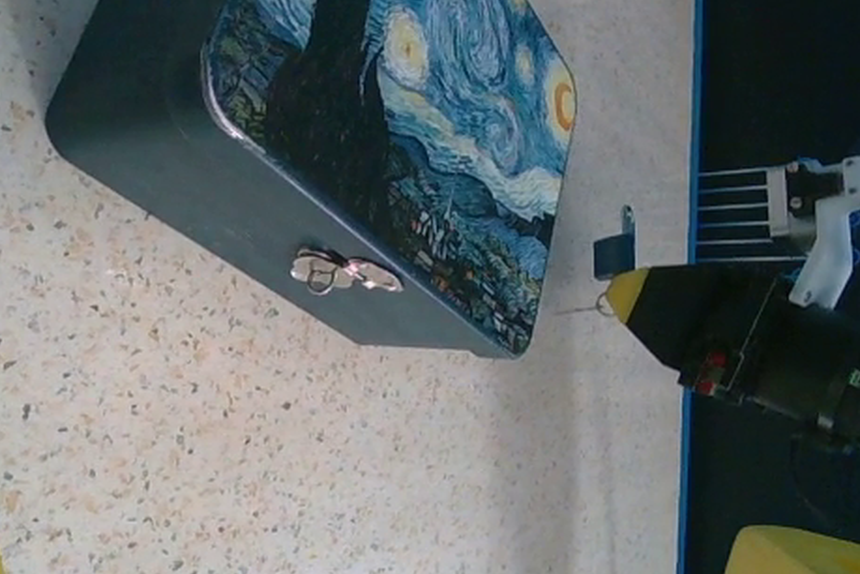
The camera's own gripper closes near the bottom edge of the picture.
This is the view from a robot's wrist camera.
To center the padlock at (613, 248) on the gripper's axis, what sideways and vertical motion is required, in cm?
In the gripper frame, pointing the fingers straight at the padlock at (613, 248) calls for a shift of 15.2 cm to the right and 10.5 cm down.
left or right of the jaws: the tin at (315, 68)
Left.
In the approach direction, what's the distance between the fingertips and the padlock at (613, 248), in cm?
Roughly 34.1 cm ahead of the tips.
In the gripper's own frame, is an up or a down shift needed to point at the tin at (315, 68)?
For pointing at the tin at (315, 68), the required vertical shift in the tool frame is up.
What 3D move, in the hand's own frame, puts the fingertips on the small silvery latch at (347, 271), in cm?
The gripper should go 0.5 cm to the left, 2.3 cm down and 13.4 cm forward.
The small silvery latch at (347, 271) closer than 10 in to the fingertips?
Yes.
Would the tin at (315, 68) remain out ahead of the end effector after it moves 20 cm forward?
No.
